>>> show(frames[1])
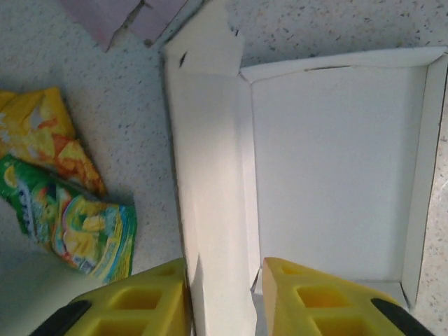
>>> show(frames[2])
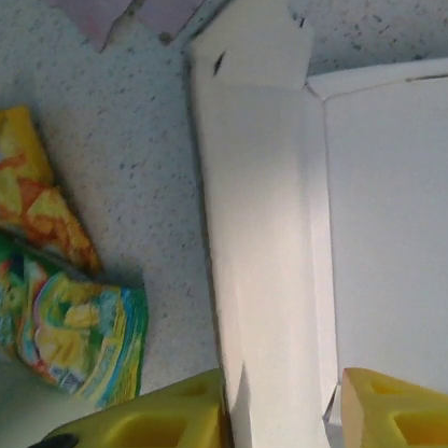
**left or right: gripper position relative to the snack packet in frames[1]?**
right

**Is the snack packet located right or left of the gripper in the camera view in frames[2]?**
left

